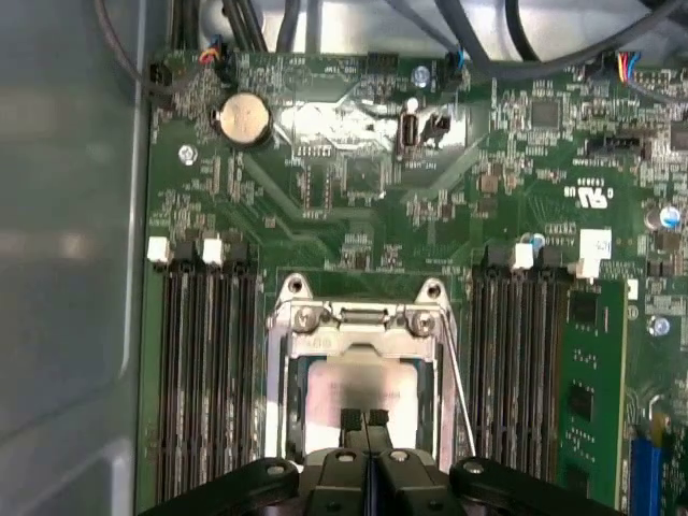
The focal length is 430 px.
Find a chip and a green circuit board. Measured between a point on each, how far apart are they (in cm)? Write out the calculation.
Chip: at (543, 110), depth ≈ 17.4 cm
Green circuit board: at (567, 160), depth ≈ 17.4 cm
Offset across the image ≈ 2.3 cm
Depth offset = 17.4 - 17.4 = 0.0 cm
Straight-line distance = √(offset across the image² + depth offset²) = √(2.3² + 0.0²) = 2.3 cm
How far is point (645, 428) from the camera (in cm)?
17.1
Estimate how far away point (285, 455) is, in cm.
16.7
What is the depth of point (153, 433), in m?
0.171
